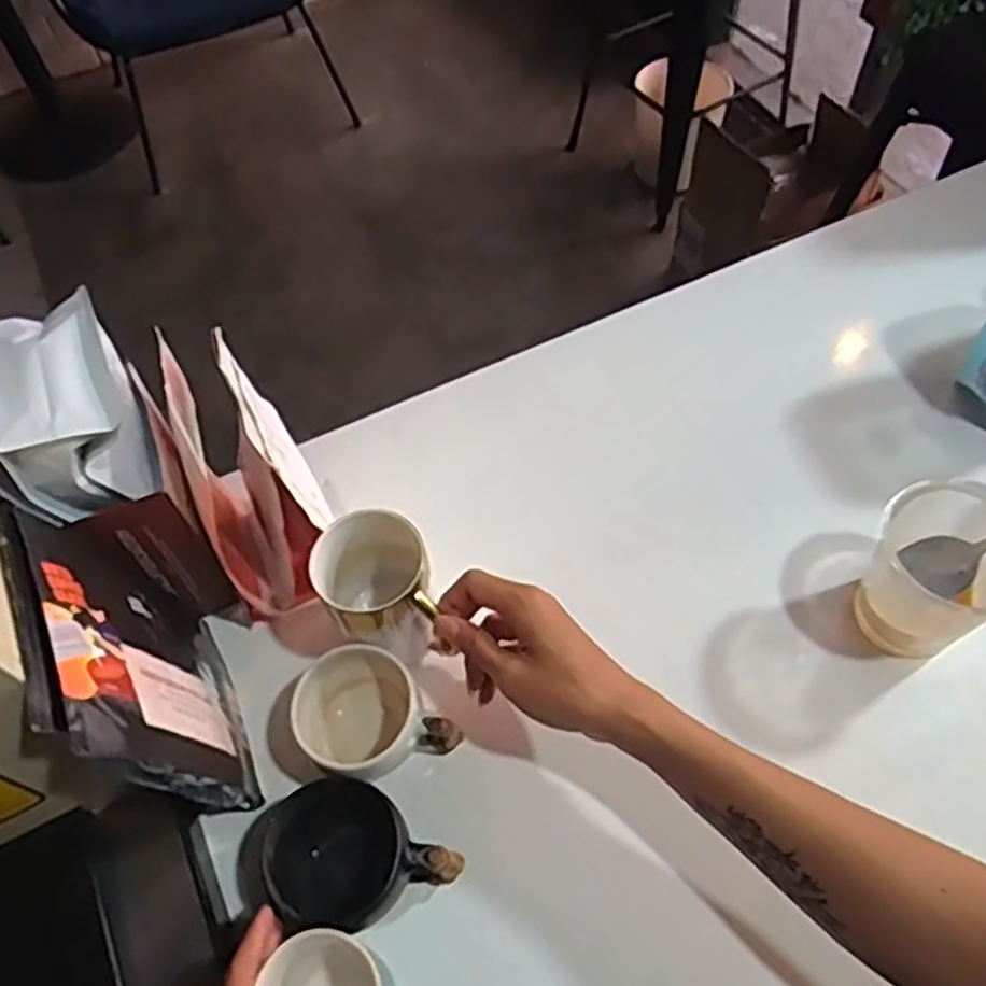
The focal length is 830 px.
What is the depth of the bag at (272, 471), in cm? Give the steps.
Opposite edges: (157, 329), (297, 607)
Physical span ≈ 20.8 cm
Apparent span = sqrt((297 - 157)^2 + (607 - 329)^2) = 311 px
Distance = focal length * physical span / apparent span = 830 * 20.8 / 311 = 55.5 cm
